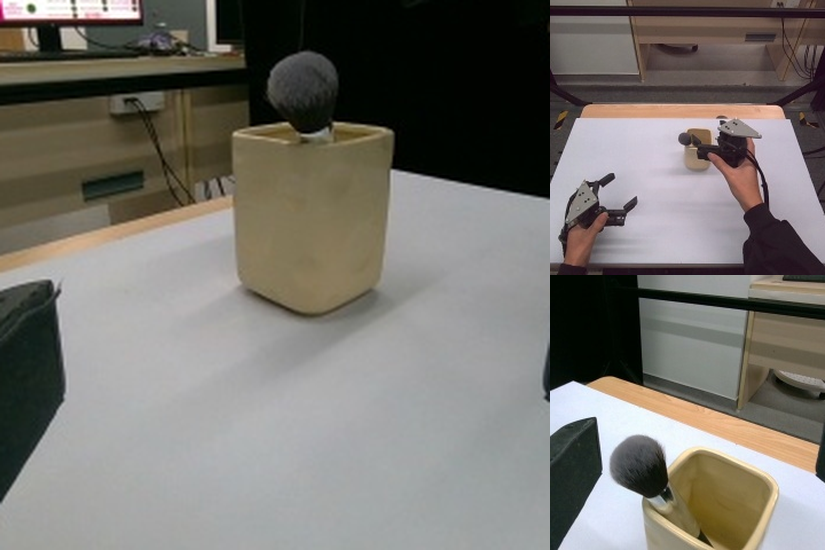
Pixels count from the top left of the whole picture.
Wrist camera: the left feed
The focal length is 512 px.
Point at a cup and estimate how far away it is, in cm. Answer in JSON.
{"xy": [313, 221], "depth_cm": 29.3}
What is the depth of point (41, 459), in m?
0.218
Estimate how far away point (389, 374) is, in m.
0.268
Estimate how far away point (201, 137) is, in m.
1.684
